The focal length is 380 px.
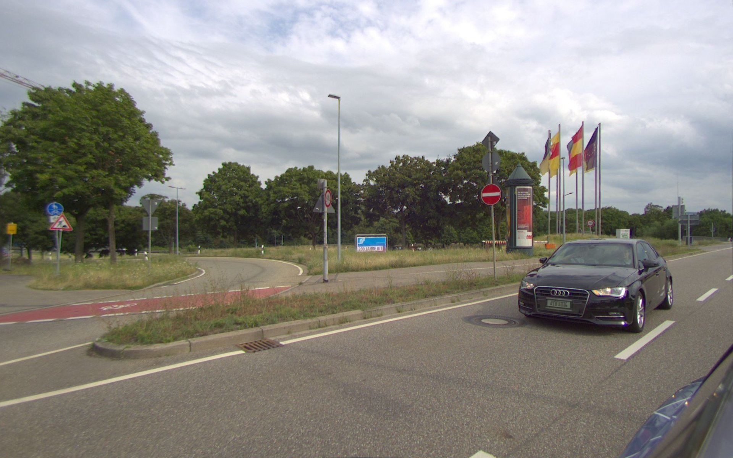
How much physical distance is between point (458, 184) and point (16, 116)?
1725 inches

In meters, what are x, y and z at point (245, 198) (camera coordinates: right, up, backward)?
(-16.54, 3.53, -53.93)

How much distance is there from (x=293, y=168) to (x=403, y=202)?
15285mm

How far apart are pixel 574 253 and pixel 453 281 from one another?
339cm

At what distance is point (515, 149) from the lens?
45596 millimetres

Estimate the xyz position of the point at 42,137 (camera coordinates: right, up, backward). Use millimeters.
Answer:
(-22852, 5968, -27121)

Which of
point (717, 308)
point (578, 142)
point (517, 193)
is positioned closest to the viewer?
point (717, 308)

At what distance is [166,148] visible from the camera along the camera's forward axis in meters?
28.0

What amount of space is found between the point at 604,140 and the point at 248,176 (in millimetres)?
58582

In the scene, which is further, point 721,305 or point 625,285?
point 721,305

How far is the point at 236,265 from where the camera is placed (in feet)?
84.3

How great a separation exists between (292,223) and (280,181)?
5609 mm

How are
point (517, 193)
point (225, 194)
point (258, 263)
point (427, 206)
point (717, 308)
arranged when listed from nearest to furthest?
point (717, 308)
point (517, 193)
point (258, 263)
point (427, 206)
point (225, 194)

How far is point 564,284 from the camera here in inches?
236

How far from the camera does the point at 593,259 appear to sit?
23.1ft

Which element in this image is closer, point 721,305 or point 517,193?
point 721,305

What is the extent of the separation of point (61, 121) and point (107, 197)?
5.12m

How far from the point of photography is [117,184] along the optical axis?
25719 mm

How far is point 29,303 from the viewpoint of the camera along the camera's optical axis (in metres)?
10.6

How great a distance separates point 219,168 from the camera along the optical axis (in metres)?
55.4

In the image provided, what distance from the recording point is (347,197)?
5683 cm

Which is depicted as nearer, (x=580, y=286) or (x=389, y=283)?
(x=580, y=286)

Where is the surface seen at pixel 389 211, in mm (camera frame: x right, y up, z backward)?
(3727, 1716, -50103)
